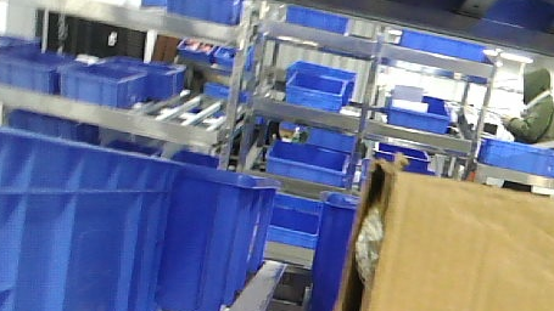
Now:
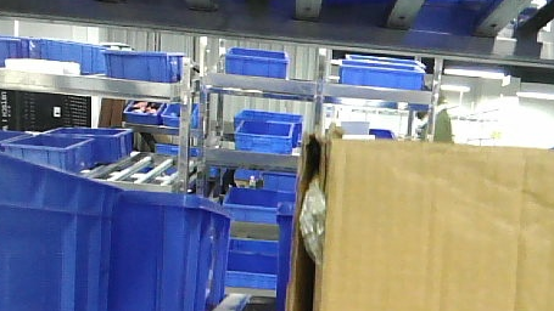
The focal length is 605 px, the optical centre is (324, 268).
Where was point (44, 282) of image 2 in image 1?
[107, 258]
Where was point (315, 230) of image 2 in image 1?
[369, 256]
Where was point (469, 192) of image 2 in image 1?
[521, 240]
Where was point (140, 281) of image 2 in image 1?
[189, 252]
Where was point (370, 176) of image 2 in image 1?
[428, 213]
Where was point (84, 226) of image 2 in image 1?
[146, 202]
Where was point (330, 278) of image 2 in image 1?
[377, 304]
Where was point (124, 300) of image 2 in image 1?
[173, 268]
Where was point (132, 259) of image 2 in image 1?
[184, 230]
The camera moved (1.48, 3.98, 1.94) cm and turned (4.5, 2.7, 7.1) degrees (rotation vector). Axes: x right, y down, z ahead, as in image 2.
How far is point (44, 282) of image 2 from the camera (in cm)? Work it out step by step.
Match in image 1: (107, 258)
Lens distortion: small
Corrected for the turn = (107, 258) rotated by (-4.5, -2.7, -7.1) degrees = (77, 335)
Parallax in y = 335 - 282 = 53 px
Pixels from centre = 335 - 268 = 67 px
Depth = (focal length × move down - pixels from centre × move ahead) / parallax = (605 × 3.98 - 67 × 1.94) / 53 = (2407.9 - 129.98) / 53 = 2277.92 / 53 = 43.0 cm
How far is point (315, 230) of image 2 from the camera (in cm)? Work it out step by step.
Match in image 1: (369, 256)
Lens distortion: small
Corrected for the turn = (369, 256) rotated by (-4.5, -2.7, -7.1) degrees = (342, 300)
Parallax in y = 300 - 230 = 70 px
Pixels from centre = 300 - 268 = 32 px
Depth = (focal length × move down - pixels from centre × move ahead) / parallax = (605 × 3.98 - 32 × 1.94) / 70 = (2407.9 - 62.08) / 70 = 2345.82 / 70 = 33.5 cm
